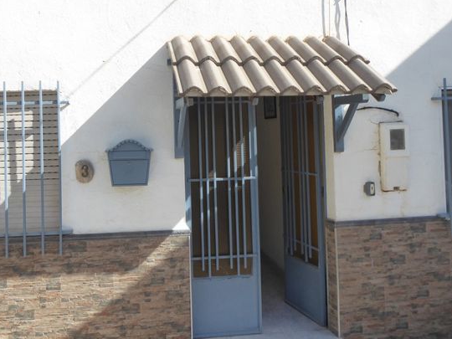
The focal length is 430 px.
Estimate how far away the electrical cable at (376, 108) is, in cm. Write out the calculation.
Edges: (359, 107), (399, 114)
Real size ≈ 33.9 cm
Size in pixels = √((399 - 359)² + (114 - 107)²) = 41 px
Distance from the camera = focal length × real size / size in pixels = 430 × 33.9 / 41 = 355.5 cm
